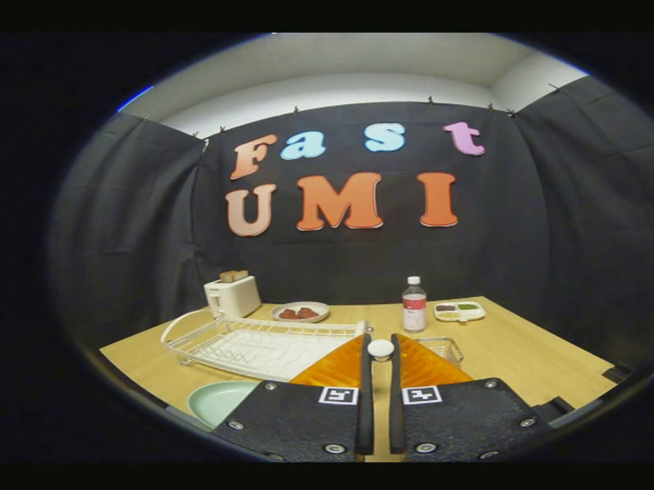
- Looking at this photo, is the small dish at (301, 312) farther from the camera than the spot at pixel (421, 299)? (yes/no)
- yes
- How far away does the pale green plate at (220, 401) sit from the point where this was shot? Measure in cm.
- 25.6 cm
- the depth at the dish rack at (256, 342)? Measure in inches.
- 20.8 in
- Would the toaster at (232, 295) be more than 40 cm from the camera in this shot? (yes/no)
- yes
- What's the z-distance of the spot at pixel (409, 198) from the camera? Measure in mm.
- 830 mm
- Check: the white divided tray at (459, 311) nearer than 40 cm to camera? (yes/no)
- no
